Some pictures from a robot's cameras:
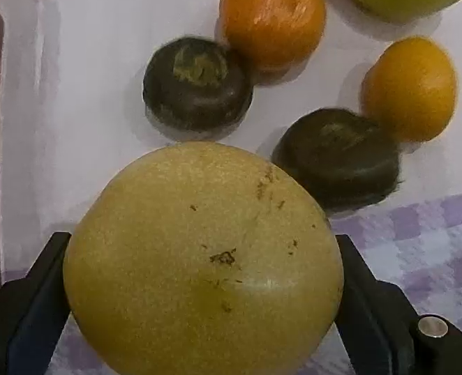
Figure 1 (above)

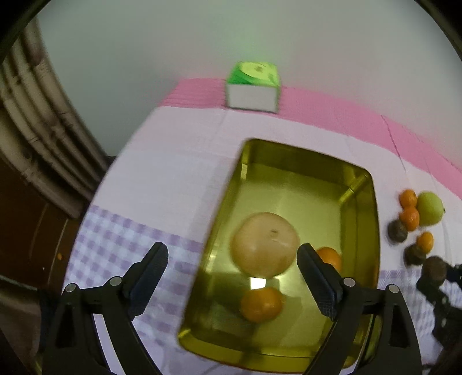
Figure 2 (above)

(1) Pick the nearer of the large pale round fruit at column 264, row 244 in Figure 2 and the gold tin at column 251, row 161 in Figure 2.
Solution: the large pale round fruit
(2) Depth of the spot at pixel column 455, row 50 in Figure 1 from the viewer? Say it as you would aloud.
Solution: seven inches
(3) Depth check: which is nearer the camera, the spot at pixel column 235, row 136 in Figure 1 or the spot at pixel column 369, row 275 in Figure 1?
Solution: the spot at pixel column 369, row 275 in Figure 1
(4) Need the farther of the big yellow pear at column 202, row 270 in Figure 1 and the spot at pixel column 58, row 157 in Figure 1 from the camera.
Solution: the spot at pixel column 58, row 157 in Figure 1
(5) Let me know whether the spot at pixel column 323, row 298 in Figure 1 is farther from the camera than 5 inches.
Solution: nope
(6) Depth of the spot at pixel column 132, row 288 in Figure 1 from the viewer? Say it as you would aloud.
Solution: three inches
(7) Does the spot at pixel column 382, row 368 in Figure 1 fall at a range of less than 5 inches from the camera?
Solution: yep
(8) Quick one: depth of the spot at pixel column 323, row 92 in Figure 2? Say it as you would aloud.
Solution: thirteen inches
